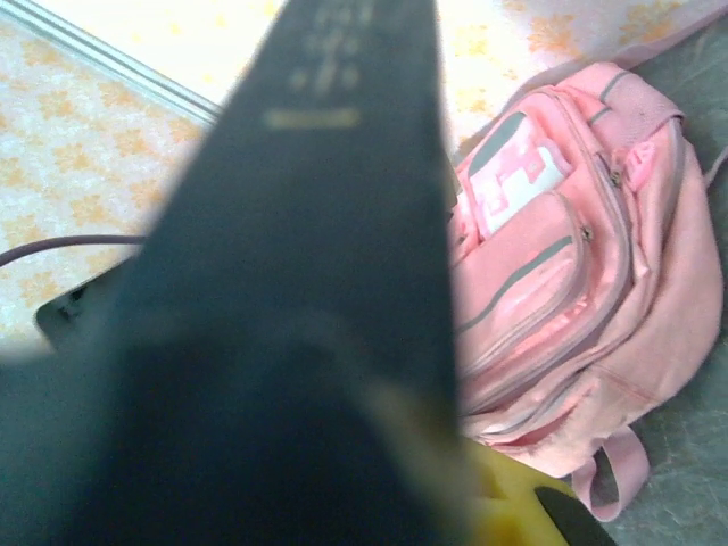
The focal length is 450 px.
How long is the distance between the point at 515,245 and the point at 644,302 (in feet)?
0.480

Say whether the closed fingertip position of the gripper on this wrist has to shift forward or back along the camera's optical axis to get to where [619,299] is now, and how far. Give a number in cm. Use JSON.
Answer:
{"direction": "forward", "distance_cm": 23.4}

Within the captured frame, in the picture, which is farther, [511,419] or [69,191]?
[69,191]

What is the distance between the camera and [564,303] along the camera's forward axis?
35.0 centimetres

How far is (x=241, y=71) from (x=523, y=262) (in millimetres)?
569

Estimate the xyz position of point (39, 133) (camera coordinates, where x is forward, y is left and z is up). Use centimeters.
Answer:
(71.8, 53.7, 22.1)

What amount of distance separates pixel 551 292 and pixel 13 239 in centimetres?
75.9

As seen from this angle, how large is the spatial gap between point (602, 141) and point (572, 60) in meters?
0.151

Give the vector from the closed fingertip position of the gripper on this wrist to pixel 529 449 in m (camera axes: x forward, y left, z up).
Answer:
(0.242, -0.122, -0.102)

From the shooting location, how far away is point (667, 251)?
1.064 feet

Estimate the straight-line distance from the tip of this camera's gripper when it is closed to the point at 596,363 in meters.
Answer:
0.272

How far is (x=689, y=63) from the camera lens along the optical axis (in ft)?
1.423

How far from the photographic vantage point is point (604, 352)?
31.2 centimetres

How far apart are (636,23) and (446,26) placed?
20.5 centimetres

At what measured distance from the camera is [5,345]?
64.3 cm

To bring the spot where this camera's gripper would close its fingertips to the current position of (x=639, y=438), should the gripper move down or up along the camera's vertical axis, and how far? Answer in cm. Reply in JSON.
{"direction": "down", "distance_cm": 8.9}

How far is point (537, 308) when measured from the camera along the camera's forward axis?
36.7 cm

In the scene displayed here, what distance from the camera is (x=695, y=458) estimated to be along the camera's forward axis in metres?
0.286

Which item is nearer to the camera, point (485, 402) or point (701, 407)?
point (701, 407)

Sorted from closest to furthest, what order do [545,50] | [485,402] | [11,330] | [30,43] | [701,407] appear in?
[701,407]
[485,402]
[545,50]
[11,330]
[30,43]

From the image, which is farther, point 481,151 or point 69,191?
point 69,191

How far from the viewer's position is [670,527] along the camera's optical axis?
0.282 meters

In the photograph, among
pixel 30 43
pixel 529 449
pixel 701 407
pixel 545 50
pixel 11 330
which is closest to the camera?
pixel 701 407

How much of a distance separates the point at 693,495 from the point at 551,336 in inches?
5.23

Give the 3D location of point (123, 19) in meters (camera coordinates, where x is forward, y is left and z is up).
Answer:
(0.702, 0.391, 0.398)

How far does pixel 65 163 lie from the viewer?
72.5 cm

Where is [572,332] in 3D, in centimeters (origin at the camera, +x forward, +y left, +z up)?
(34.2, -15.8, -4.9)
